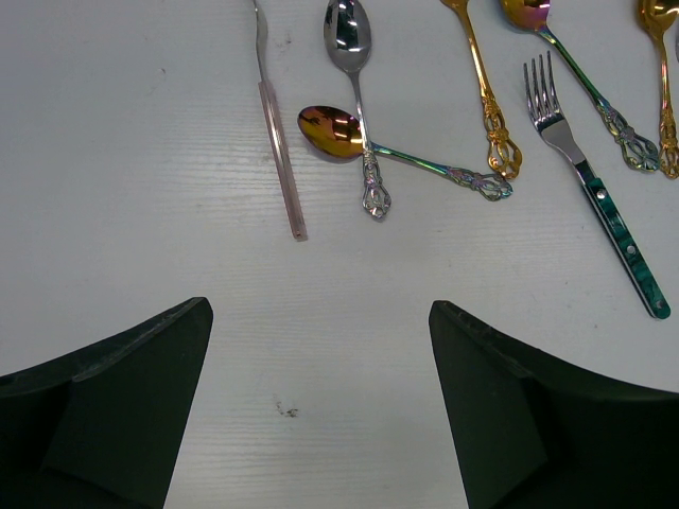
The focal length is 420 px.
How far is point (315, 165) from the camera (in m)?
0.303
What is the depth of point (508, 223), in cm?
30.6
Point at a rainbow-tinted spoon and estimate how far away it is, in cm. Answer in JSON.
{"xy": [331, 129], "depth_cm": 28.9}
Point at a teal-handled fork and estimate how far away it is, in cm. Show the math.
Pixel: (550, 122)
Edges: (531, 67), (638, 294)
Size in pixels = √((638 − 531)² + (294 − 67)²) = 251 px
Actual size ≈ 18.7 cm
Distance = focal length × actual size / size in pixels = 420 × 18.7 / 251 = 31.3 cm
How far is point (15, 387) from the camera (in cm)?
7.0
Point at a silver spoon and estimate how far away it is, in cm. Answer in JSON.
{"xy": [347, 25], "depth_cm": 29.1}
